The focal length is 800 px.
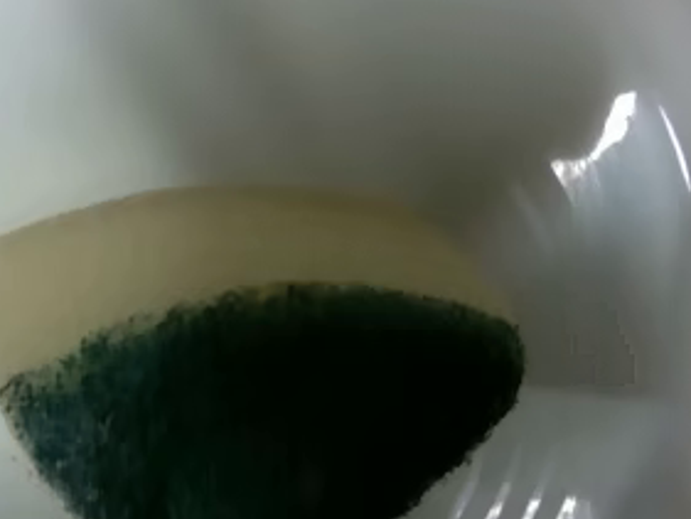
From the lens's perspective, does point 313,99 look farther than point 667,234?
No

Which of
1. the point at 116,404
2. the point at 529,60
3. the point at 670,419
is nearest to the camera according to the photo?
the point at 116,404

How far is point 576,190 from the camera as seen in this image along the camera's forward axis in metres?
0.115

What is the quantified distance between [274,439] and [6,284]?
3.5 cm

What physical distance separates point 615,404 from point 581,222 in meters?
0.030

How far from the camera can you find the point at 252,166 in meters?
0.096

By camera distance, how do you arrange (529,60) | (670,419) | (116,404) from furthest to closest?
(670,419) > (529,60) > (116,404)

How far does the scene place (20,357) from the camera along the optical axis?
83 millimetres

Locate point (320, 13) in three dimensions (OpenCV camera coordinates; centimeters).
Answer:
(-0.3, -2.9, 9.4)

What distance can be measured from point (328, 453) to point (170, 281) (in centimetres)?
2.4

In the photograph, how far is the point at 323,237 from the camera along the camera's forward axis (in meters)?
0.097

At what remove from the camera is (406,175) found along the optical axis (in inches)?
4.13

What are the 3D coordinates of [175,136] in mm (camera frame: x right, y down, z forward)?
(-20, -14, 91)

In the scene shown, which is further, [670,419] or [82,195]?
[670,419]

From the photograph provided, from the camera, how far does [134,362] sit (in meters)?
0.080

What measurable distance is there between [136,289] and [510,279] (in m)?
0.055

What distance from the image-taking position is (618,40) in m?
0.111

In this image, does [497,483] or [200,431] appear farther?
[497,483]

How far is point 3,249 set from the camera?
88mm

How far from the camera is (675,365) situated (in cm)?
12.8

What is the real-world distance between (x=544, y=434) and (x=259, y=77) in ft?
0.226

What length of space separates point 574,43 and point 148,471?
0.076 meters

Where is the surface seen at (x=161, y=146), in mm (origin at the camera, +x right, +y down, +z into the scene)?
(-22, -13, 91)
